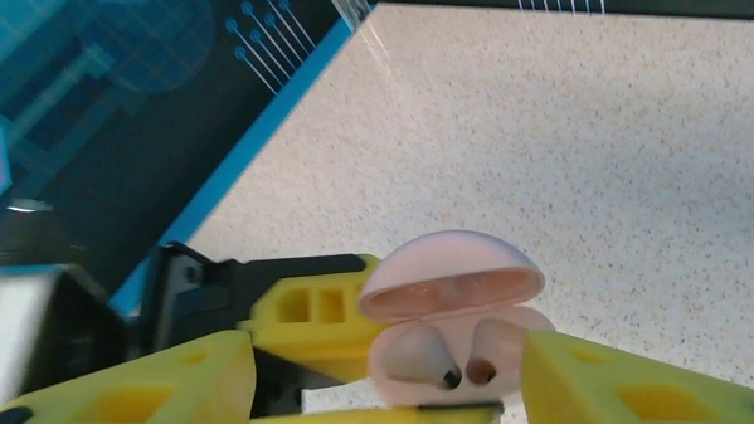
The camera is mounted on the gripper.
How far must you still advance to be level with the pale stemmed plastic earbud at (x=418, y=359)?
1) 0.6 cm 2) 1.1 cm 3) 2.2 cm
3
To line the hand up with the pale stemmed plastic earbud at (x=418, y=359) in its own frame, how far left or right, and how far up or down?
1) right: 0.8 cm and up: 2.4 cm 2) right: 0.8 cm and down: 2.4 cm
2
